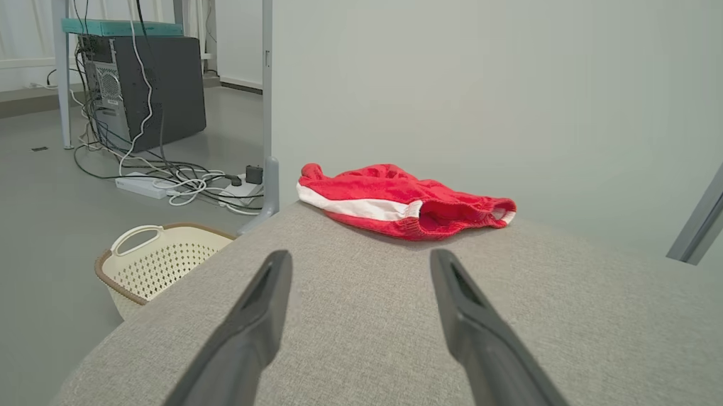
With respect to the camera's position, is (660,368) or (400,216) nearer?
(660,368)

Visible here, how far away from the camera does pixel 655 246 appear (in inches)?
27.34

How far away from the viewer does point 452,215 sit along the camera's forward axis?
1.349 ft

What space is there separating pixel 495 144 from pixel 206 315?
0.680 meters

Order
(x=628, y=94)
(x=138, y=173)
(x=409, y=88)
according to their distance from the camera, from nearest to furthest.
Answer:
(x=628, y=94) < (x=409, y=88) < (x=138, y=173)

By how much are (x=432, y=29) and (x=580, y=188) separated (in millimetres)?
455

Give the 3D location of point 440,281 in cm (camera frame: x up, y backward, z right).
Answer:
(-2.1, -9.1, 2.1)

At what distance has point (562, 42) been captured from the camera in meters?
0.657

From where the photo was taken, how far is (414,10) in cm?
74.2

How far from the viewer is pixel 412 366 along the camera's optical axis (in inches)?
9.42

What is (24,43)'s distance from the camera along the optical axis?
173.4 centimetres

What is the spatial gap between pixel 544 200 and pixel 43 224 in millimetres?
1480

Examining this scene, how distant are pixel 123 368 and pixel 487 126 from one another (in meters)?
0.741

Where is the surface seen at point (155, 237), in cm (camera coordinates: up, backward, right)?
(-8.3, -83.1, -49.1)

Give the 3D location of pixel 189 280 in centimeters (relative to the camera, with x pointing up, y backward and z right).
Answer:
(-7.3, -32.3, -16.0)

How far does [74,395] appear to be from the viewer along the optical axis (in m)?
0.213

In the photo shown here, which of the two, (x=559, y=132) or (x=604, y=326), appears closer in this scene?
(x=604, y=326)

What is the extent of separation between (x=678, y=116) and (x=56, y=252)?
5.074 feet

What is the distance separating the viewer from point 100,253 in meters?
1.018

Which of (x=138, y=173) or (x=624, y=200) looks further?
(x=138, y=173)

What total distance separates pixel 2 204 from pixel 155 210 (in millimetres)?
508

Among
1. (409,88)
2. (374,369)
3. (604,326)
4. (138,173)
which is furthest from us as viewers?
(138,173)

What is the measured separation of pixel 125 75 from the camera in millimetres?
1421
